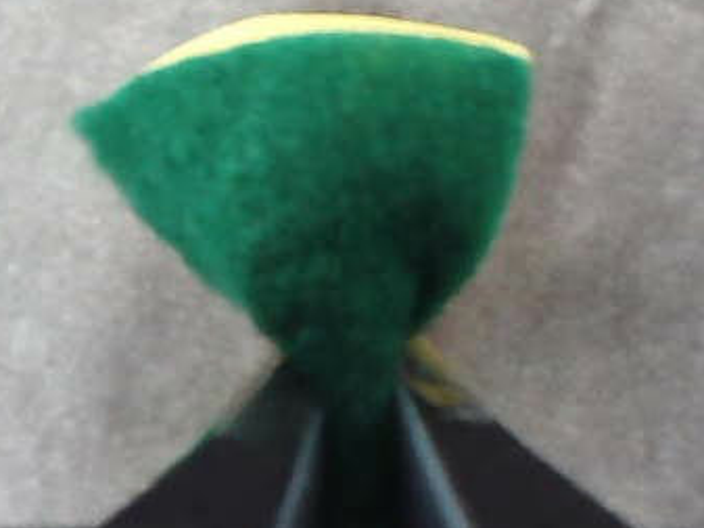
1. Quick check: how far is the cloth located at [324, 176] from pixel [182, 474]? Tell me briefly.
My estimate is 4 centimetres.
2. Quick check: how far is pixel [186, 111] from pixel [613, 63]? Tell me briefly.
My estimate is 7 centimetres.
3. Quick check: how far is pixel [53, 49] from pixel [53, 286]? Tell me briefly.
My estimate is 4 centimetres.
4. Compared to the cloth located at [324, 176], how much farther from the lens is pixel [613, 63]? Tell me briefly.
My estimate is 4 centimetres.
5. What is the distance between the camera and pixel [53, 286]? Tell me briefly.
Around 16 centimetres.
